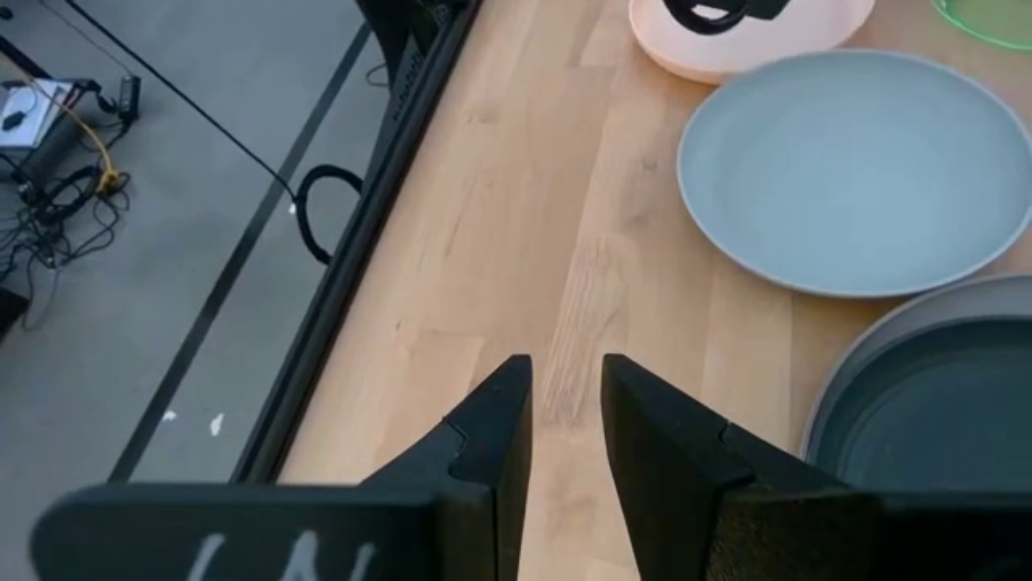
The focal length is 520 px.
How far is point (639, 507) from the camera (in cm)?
8.5
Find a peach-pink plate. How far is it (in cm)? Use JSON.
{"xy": [815, 25], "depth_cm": 41.2}
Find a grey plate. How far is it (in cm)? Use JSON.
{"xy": [855, 155], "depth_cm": 34.9}
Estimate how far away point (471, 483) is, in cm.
5.7
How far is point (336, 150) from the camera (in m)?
1.871
